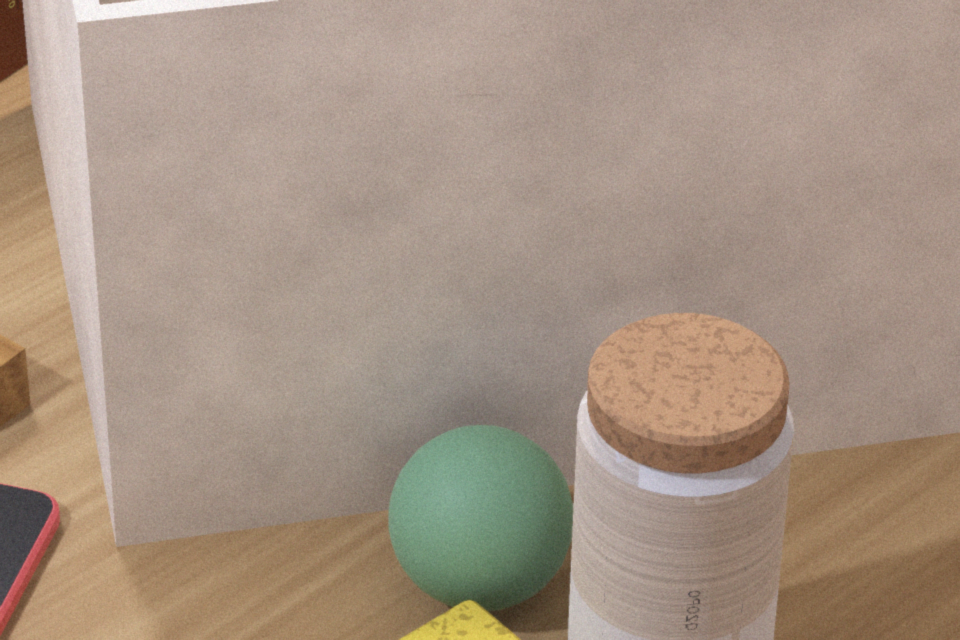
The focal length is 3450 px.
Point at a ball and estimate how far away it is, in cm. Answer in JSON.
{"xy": [481, 517], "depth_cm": 112.2}
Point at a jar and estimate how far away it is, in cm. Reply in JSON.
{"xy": [680, 484], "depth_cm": 103.0}
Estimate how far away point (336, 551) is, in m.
1.185
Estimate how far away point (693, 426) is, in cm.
102.3
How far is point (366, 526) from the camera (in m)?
1.195
